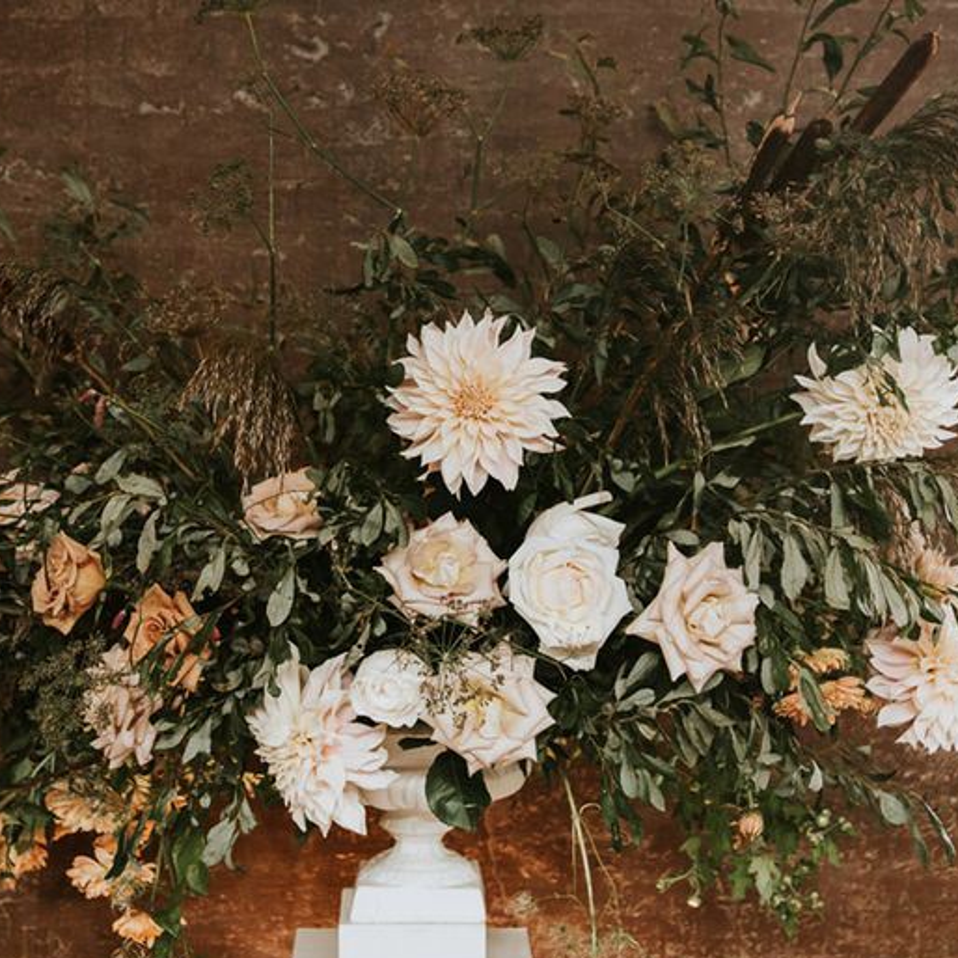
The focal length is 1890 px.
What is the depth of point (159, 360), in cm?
216.5
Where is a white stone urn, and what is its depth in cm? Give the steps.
Location: (422, 848)
Edge pixels: (409, 923), (437, 744)
Apparent size = √((437 − 409)² + (923 − 744)²) = 181 px
Actual size ≈ 18.8 cm
Depth = focal length × actual size / apparent size = 1890 × 18.8 / 181 = 196.3 cm
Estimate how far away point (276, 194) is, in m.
2.362
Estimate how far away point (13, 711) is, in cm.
213.6
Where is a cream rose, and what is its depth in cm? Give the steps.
Location: (571, 580)
Edge pixels: (571, 504), (571, 666)
Apparent size = 666 − 504 = 162 px
Actual size ≈ 15.2 cm
Depth = focal length × actual size / apparent size = 1890 × 15.2 / 162 = 177.3 cm
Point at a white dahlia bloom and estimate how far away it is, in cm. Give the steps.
Location: (476, 401)
Edge pixels: (416, 336), (524, 455)
Apparent size = √((524 − 416)² + (455 − 336)²) = 161 px
Actual size ≈ 15.2 cm
Depth = focal length × actual size / apparent size = 1890 × 15.2 / 161 = 178.4 cm
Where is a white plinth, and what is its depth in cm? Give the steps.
Location: (409, 945)
Edge pixels: (338, 940), (485, 953)
Apparent size = √((485 − 338)² + (953 − 940)²) = 148 px
Actual size ≈ 15.2 cm
Depth = focal length × actual size / apparent size = 1890 × 15.2 / 148 = 194.1 cm
